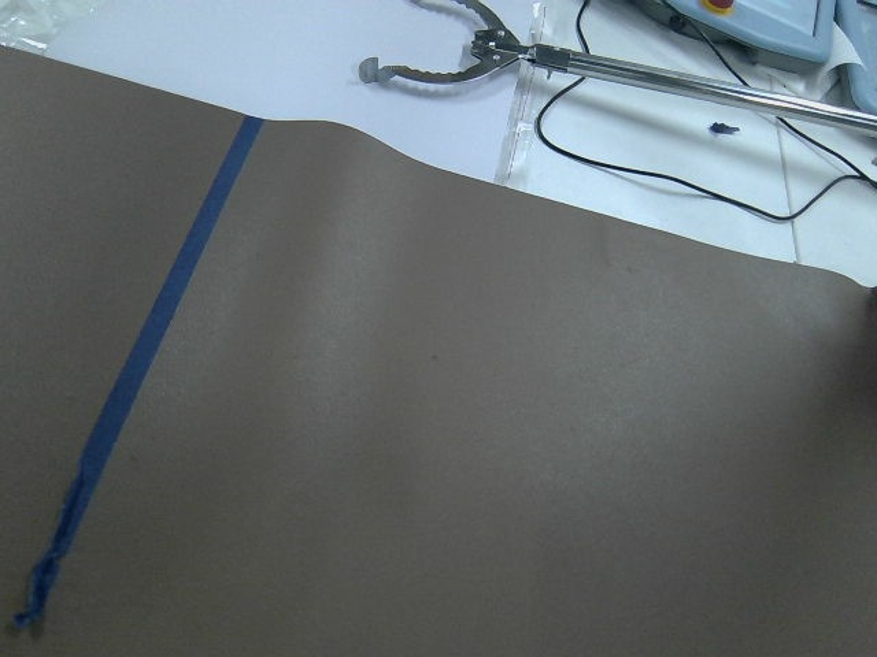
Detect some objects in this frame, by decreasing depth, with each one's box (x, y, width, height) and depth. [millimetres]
- blue-gray plastic device: [837, 0, 40, 114]; 645 mm
- blue-gray plastic device: [634, 0, 202, 71]; 626 mm
- metal reacher grabber: [359, 0, 518, 137]; 555 mm
- blue tape strip: [14, 116, 249, 512]; 244 mm

